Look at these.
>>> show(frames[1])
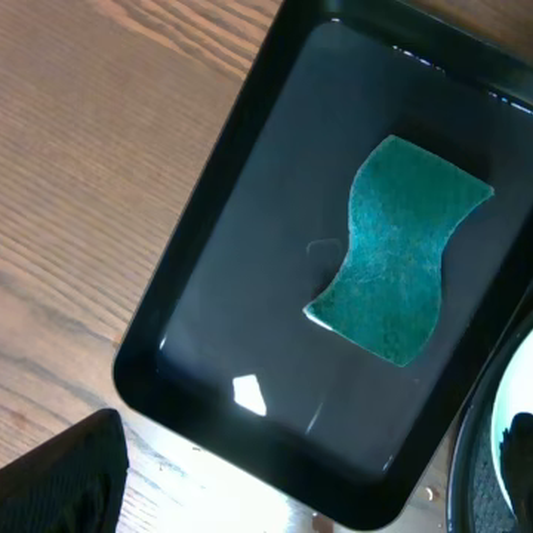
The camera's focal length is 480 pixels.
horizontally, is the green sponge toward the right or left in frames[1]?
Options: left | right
right
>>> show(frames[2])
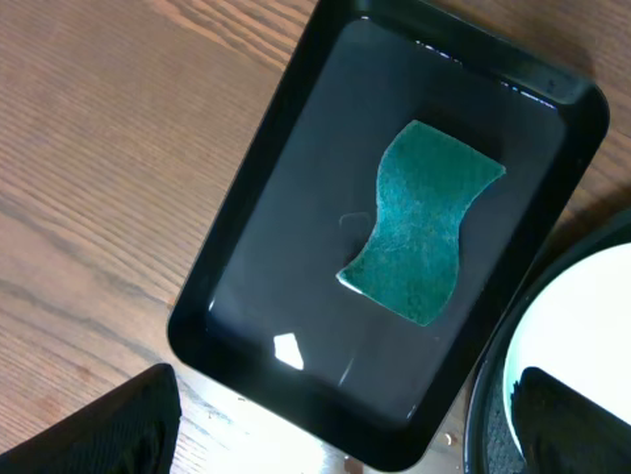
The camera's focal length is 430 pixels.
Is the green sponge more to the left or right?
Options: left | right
right
